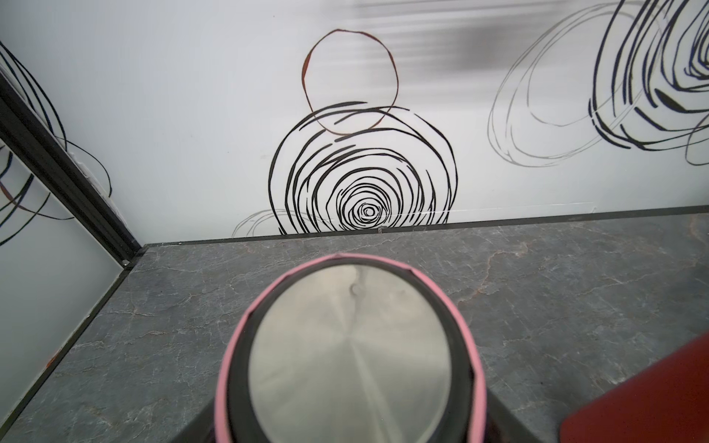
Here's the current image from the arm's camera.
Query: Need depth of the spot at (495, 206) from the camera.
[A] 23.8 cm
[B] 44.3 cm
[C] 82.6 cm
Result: B
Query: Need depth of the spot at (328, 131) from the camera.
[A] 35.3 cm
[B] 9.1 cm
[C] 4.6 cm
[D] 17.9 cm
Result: A
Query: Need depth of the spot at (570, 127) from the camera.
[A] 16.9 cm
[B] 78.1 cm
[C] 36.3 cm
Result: C
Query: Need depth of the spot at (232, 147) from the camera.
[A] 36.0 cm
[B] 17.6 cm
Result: A
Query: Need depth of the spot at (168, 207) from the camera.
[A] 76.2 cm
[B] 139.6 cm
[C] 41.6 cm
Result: C
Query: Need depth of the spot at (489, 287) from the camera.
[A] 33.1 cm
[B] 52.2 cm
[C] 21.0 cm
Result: A
